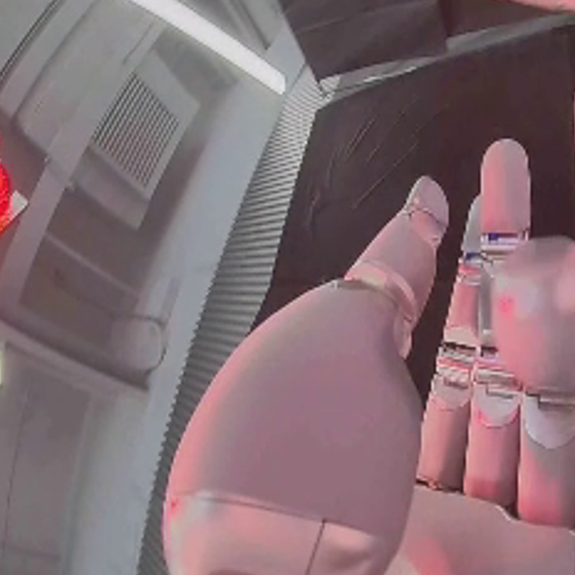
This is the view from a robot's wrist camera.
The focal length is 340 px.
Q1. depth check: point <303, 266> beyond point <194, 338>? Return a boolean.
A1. false

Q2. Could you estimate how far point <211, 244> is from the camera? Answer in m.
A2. 1.86

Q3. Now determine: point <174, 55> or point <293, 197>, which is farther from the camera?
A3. point <174, 55>

